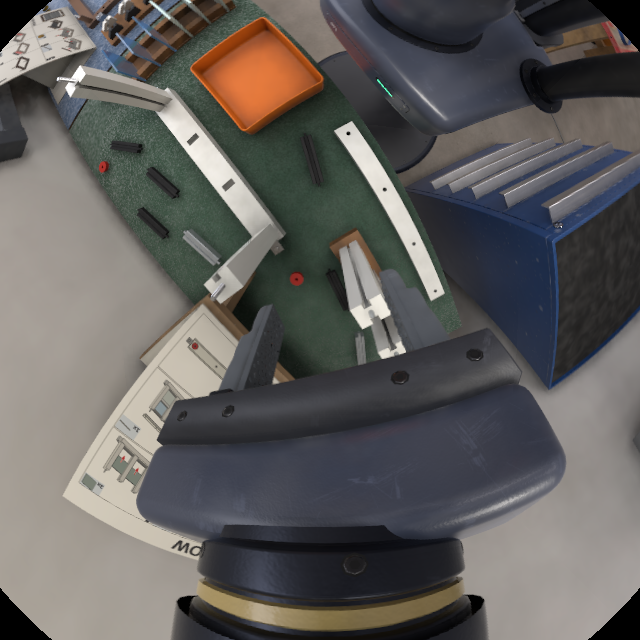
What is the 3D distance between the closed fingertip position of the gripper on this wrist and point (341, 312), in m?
0.399

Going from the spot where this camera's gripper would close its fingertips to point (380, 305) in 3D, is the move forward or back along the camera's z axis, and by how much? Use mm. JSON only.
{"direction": "forward", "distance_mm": 101}

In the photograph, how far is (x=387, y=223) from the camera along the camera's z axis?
445 mm

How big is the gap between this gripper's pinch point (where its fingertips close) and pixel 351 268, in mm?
202

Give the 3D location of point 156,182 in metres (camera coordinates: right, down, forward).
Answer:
(-0.330, -0.277, 0.379)

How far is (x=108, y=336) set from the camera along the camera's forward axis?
1.066 ft

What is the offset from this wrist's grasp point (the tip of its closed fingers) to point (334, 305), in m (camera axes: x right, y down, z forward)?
(0.026, -0.020, 0.388)

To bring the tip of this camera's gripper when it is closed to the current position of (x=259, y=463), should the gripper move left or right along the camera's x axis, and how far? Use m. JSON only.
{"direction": "left", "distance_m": 0.020}

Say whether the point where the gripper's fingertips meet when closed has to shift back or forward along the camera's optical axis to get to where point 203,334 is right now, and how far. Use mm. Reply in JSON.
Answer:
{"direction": "forward", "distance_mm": 129}

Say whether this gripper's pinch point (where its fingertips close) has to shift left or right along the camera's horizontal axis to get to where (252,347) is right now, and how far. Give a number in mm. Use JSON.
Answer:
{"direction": "left", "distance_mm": 39}

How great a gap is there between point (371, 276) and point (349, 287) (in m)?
0.030

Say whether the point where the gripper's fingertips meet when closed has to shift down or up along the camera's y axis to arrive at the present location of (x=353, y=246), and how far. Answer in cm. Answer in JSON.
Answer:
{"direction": "up", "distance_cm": 11.4}

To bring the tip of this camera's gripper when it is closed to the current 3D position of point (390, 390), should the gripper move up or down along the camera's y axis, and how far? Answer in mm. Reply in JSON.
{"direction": "down", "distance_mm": 28}

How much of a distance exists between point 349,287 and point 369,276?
2.8 cm

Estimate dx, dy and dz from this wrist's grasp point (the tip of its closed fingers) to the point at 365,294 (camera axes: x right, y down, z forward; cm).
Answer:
(4.3, -1.6, 11.1)

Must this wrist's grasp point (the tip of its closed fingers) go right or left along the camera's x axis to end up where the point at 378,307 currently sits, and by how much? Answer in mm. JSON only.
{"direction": "right", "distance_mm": 55}

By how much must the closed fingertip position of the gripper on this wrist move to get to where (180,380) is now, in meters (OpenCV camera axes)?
(-0.167, 0.082, 0.099)

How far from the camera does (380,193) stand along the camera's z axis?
0.401 m

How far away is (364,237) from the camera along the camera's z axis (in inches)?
18.19

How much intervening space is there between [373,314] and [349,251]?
211 mm
